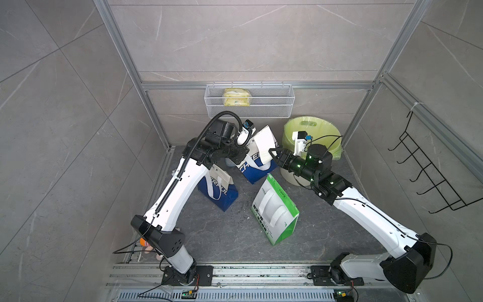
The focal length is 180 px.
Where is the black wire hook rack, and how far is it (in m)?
(441, 186), 0.651 m
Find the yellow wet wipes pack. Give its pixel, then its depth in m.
(233, 97), 0.888 m
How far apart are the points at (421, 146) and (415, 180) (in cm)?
13.5
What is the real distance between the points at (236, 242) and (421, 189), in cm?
79.2
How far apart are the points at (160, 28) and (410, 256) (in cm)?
109.5
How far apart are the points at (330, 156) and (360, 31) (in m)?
0.638
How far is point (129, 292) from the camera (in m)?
0.722
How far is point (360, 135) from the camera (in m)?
1.095
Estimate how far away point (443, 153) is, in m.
0.647
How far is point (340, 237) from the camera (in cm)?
85.4
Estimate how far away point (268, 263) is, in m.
0.792
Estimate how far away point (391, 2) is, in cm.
70.4
